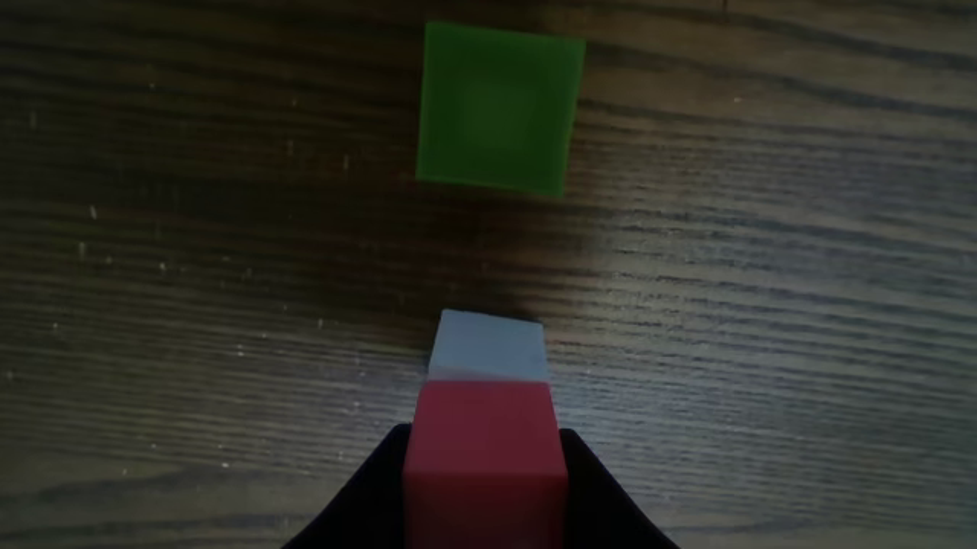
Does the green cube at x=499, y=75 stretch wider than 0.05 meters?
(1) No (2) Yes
1
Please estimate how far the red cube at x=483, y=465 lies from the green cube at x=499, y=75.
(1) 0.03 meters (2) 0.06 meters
2
